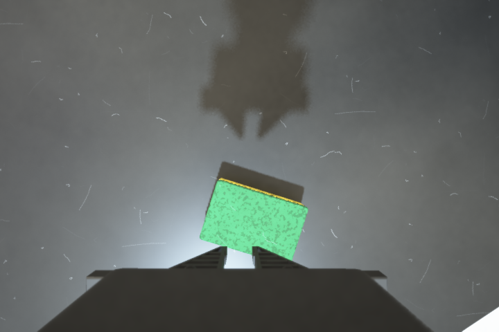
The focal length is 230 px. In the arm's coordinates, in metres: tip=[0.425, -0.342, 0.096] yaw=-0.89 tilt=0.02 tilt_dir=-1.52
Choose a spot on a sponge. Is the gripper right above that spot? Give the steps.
Sponge: at (253, 220)
Where the gripper would land: (238, 215)
Error right in the image ≈ 0.015 m
Error up in the image ≈ -0.004 m
Image right, in the arm's axes = (cos(yaw), sin(yaw)) = (cos(-0.89), sin(-0.89)) = (0.629, -0.777)
Image up, in the arm's axes = (-sin(yaw), cos(yaw)) = (0.777, 0.629)
Move = error right × image right + error up × image up = 0.015 × (0.629, -0.777) + (-0.004) × (0.777, 0.629) = (0.006, -0.014) m
Goal = tip + move = (0.425, -0.342) + (0.006, -0.014) = (0.431, -0.356) m
Distance to move = √(0.006² + (-0.014)²) = 0.015 m
Lined up (within 0.02 m)? 0.015 < 0.02, so yes
